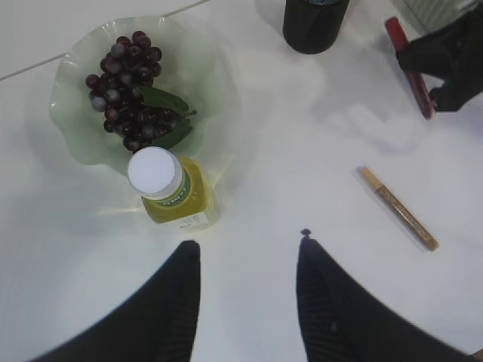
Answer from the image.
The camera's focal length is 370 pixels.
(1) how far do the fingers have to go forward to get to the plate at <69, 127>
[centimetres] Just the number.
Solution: 35.3
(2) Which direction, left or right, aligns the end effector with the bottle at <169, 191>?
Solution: left
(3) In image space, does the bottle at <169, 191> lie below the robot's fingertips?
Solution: no
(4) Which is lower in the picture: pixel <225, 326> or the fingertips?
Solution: pixel <225, 326>
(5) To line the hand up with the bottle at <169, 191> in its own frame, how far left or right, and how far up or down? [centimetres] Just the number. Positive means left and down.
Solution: +6.1, +5.0
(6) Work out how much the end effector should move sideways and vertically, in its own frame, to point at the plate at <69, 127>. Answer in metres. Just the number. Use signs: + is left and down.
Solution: +0.220, +0.048
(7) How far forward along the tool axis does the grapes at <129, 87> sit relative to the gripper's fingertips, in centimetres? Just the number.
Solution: 37.3
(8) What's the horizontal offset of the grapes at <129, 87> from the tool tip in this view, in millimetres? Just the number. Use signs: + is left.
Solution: +146
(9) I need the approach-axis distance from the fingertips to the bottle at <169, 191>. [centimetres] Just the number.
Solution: 16.9
